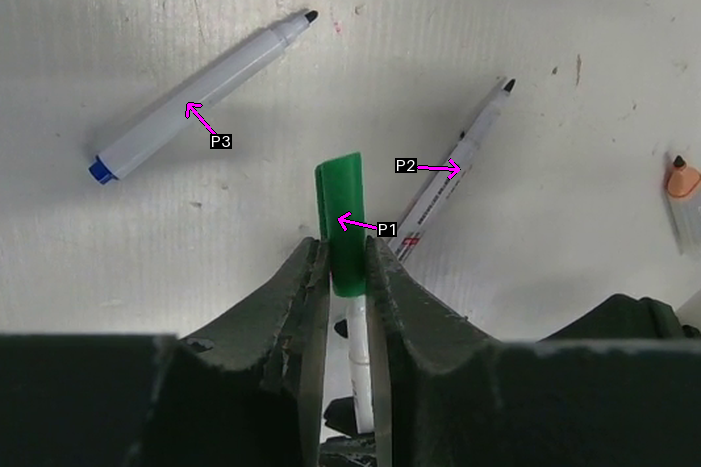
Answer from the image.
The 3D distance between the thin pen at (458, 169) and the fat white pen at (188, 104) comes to 12 centimeters.
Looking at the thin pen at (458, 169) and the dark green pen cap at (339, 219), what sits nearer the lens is the dark green pen cap.
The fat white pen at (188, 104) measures 1 centimeter across.
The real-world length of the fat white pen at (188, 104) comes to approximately 8 centimeters.
